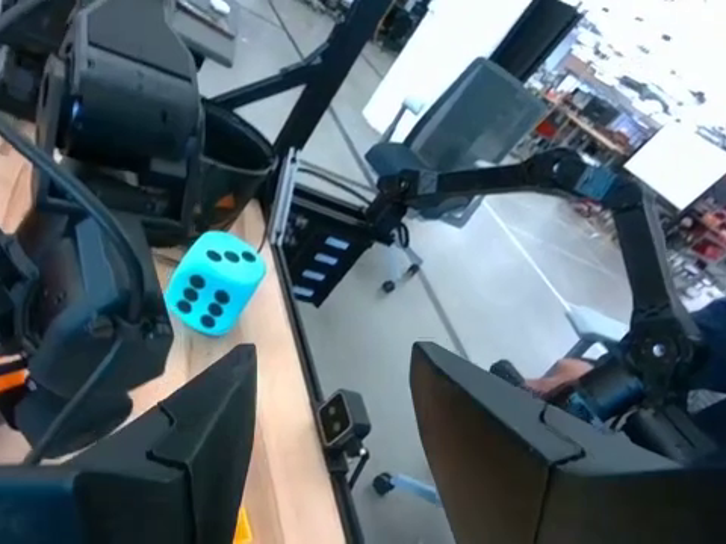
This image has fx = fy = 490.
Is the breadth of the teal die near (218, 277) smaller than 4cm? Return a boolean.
False
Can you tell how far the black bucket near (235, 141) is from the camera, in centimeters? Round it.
65cm.
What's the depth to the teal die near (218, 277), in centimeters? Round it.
49cm.
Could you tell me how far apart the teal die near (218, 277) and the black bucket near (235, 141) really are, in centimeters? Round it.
25cm.
